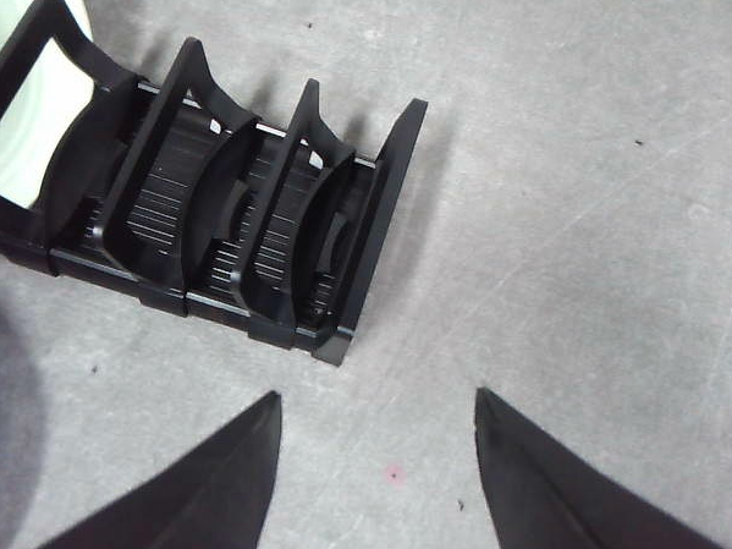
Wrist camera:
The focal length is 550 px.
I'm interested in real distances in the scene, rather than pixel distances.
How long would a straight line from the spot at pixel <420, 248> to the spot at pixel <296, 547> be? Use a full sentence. The segment joining the spot at pixel <420, 248> and the spot at pixel <296, 547> has a length of 167 mm.
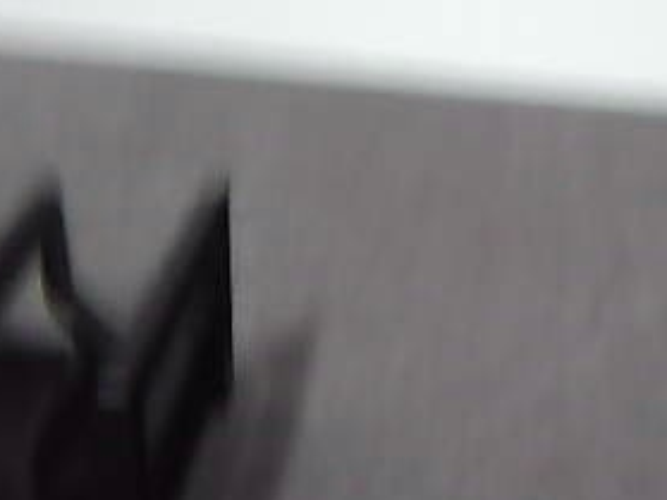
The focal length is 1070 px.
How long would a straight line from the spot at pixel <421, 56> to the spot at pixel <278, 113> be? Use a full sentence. The segment joining the spot at pixel <421, 56> and the spot at pixel <278, 113> has a length of 112 mm.
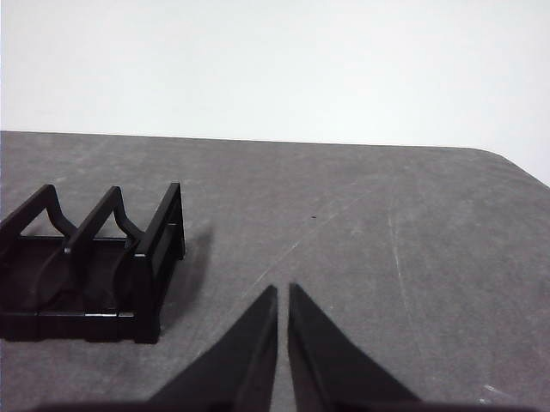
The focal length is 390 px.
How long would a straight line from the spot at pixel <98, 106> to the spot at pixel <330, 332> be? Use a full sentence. The segment joining the spot at pixel <98, 106> and the spot at pixel <330, 332> has a length of 719 mm.
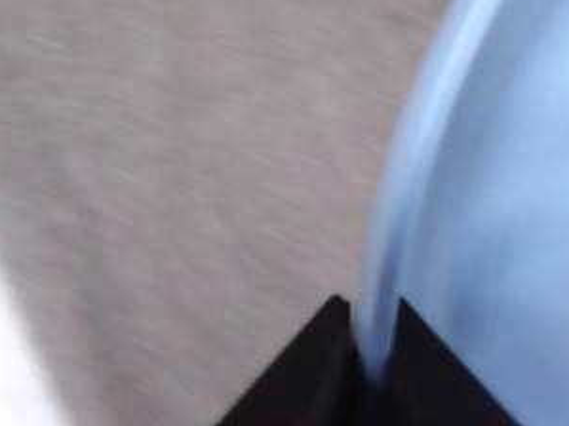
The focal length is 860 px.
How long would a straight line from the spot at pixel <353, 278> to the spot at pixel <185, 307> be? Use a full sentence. The segment joining the spot at pixel <353, 278> and the spot at pixel <185, 307> has a length of 54 mm.
